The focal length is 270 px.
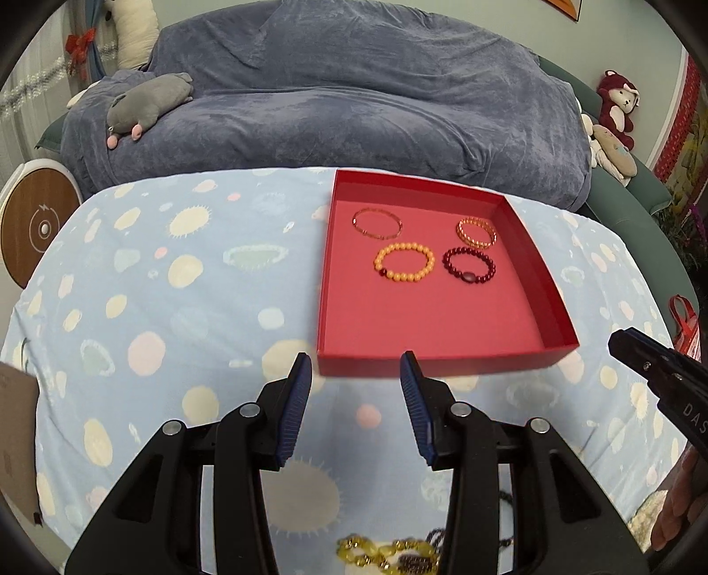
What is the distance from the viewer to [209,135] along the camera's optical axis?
65.8 centimetres

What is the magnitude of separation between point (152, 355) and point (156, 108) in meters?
0.988

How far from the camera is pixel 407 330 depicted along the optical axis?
0.799 ft

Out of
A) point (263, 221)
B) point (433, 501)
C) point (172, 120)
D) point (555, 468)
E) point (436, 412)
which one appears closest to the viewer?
point (555, 468)

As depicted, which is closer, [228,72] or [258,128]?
[258,128]

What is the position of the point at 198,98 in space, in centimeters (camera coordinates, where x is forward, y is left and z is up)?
(84.6, 69.5, 84.1)

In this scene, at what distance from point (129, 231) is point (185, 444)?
1.260 ft

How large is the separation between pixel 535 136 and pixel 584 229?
677mm

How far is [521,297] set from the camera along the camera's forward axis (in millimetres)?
281

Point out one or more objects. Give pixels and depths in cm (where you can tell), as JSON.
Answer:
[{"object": "dark bead string", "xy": [436, 537]}, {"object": "yellow bead string", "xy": [383, 551]}, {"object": "tablecloth", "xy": [176, 309], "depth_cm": 23.0}]

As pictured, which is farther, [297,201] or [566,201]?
[566,201]

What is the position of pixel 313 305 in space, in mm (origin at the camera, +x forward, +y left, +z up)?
(251, 38, -17)

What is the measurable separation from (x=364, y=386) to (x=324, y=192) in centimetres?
26.6

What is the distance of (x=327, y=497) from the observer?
0.501ft

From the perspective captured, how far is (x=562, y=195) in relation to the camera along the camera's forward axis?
33.04 inches

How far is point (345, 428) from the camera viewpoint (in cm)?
18.7

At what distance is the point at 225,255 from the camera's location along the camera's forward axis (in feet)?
0.912

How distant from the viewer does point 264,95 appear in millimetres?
832
